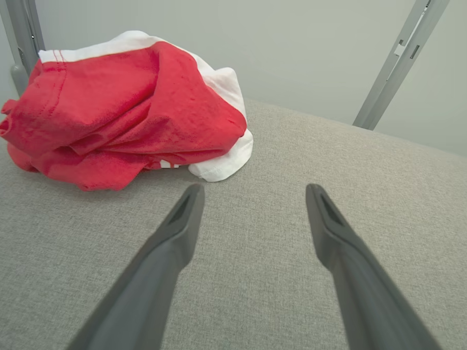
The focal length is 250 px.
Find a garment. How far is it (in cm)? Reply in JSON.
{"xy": [123, 110], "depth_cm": 20.4}
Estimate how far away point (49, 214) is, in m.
0.211
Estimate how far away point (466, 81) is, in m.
0.687
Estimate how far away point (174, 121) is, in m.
0.204
